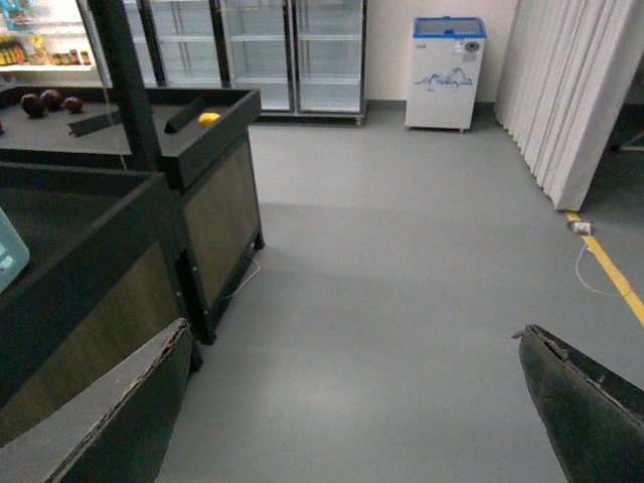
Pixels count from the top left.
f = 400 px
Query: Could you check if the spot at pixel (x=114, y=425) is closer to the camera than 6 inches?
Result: yep
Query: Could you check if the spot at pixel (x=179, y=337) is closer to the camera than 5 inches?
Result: yep
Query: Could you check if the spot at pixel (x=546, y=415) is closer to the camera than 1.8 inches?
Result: nope
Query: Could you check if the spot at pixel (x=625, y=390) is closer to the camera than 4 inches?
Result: yep
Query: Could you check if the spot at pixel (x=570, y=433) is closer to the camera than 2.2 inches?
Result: nope
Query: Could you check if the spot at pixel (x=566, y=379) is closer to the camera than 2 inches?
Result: nope
